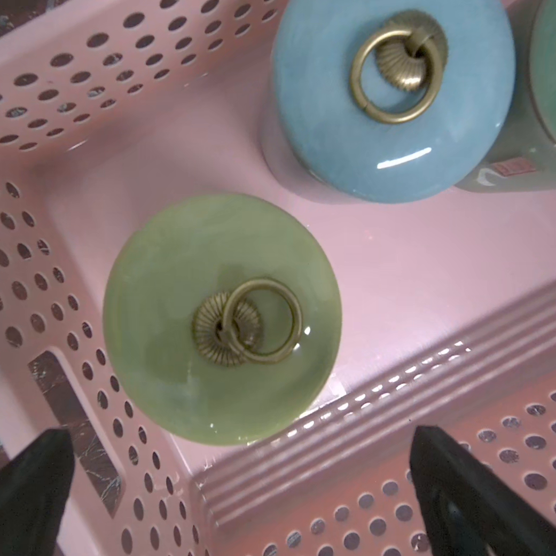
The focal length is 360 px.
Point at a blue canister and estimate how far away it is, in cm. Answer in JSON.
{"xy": [393, 44], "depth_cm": 10.4}
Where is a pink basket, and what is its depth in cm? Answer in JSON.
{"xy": [549, 319], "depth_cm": 21.3}
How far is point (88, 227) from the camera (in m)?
0.199
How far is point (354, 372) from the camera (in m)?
0.212
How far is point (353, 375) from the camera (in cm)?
21.2
